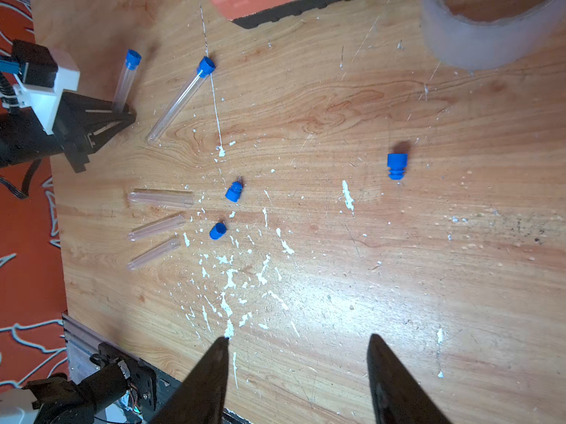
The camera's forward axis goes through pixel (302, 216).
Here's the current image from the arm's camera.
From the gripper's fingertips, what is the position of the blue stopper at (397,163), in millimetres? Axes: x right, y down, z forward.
(81, -88, 108)
